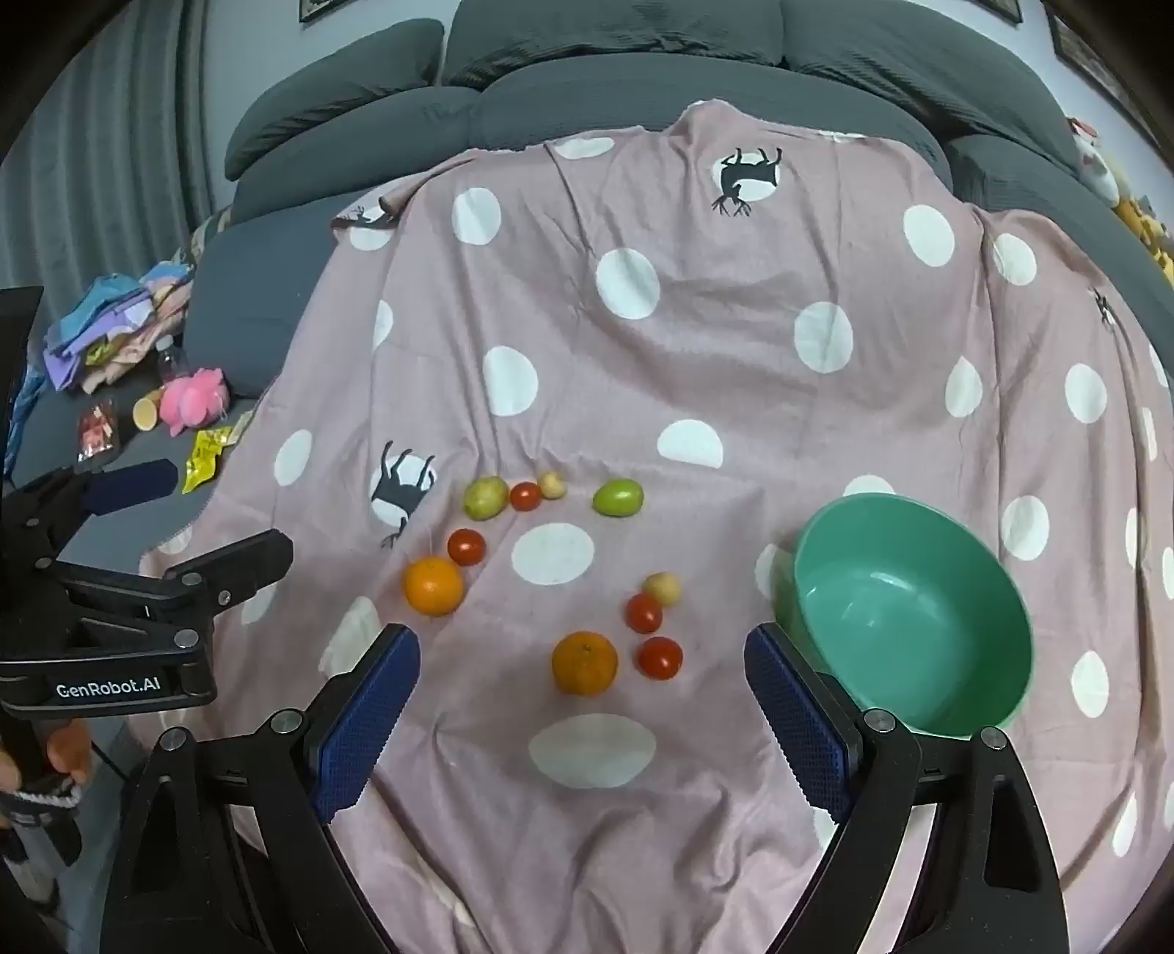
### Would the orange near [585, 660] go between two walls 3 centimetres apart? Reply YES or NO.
NO

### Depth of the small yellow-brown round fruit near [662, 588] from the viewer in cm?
31.6 centimetres

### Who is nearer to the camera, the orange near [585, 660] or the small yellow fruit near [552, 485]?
the orange

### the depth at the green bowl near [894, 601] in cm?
30.8 centimetres

